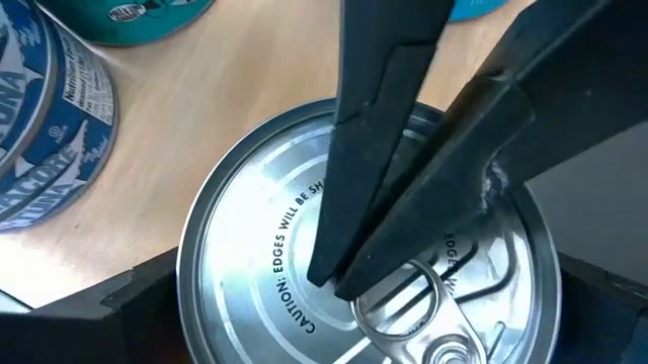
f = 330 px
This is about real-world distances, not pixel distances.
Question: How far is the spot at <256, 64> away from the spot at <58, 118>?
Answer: 73 mm.

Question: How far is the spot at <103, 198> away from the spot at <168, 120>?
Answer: 40 mm.

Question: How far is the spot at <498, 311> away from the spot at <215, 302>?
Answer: 61 mm.

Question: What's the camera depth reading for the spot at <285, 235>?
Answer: 75 mm.

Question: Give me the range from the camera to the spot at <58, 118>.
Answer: 108 mm.

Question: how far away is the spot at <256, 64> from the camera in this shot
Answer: 137 mm.

